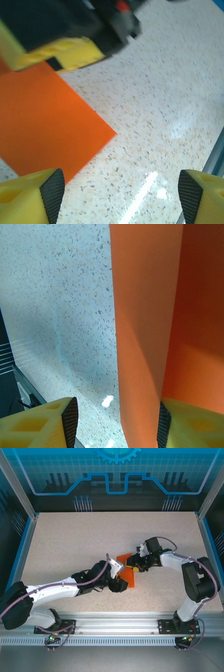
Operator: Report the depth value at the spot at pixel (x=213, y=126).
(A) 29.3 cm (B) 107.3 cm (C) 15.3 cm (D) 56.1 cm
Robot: (A) 29.3 cm
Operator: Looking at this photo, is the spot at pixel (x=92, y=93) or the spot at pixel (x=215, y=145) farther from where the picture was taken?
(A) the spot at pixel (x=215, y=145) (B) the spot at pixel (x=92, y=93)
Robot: (A) the spot at pixel (x=215, y=145)
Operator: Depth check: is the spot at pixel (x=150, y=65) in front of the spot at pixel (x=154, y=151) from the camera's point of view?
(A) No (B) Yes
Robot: (A) No
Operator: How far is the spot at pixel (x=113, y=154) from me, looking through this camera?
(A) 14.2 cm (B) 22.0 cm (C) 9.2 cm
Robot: (B) 22.0 cm
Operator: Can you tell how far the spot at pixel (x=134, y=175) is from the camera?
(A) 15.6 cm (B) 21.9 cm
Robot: (B) 21.9 cm
